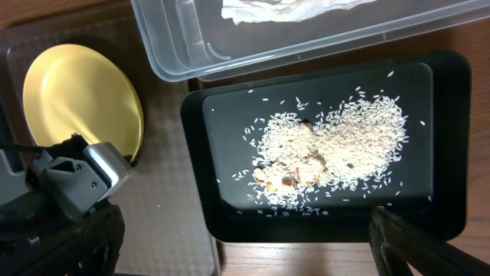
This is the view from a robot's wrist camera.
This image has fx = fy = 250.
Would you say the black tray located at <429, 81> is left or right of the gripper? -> Right, no doubt.
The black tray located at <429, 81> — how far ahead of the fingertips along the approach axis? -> About 7.0 in along the axis.
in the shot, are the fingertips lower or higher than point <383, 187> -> In the shot, the fingertips appear lower than point <383, 187>.
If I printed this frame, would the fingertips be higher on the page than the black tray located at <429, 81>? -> No.
